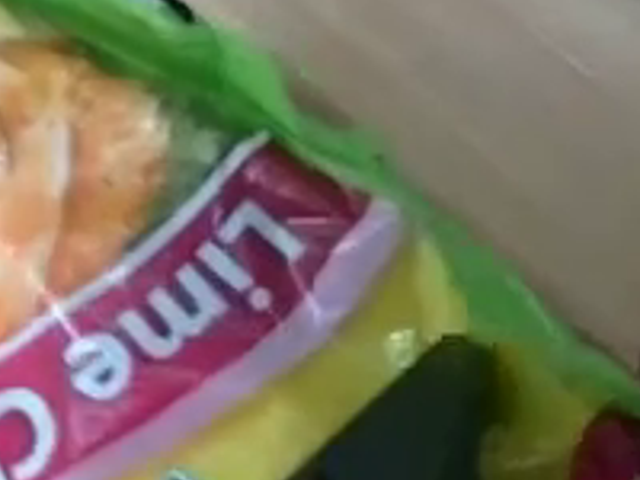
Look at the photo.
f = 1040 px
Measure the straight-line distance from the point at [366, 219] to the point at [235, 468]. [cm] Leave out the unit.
2.6
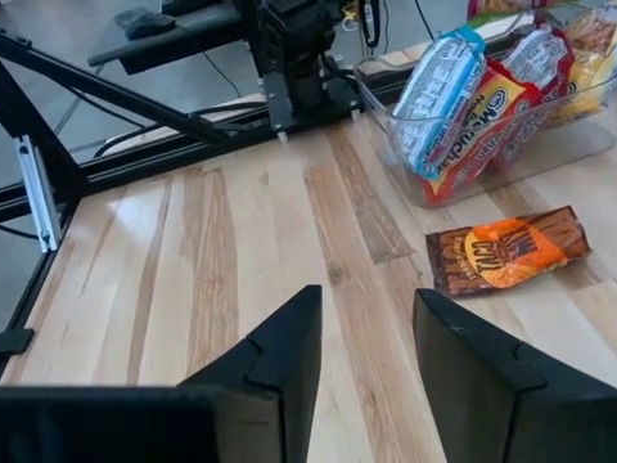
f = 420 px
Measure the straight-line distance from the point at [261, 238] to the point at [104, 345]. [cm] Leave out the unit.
18.0
